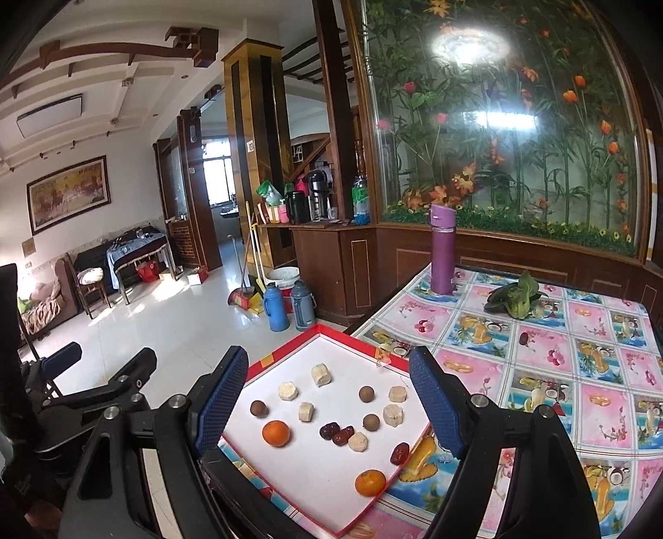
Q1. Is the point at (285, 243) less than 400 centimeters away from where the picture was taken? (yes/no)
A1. Yes

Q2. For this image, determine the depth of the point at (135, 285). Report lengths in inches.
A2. Roughly 127.3 inches

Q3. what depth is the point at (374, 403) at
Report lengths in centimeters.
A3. Roughly 32.2 centimeters

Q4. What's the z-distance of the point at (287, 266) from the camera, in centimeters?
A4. Roughly 225.9 centimeters

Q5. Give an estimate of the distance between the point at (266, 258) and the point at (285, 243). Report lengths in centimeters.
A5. Roughly 22.6 centimeters

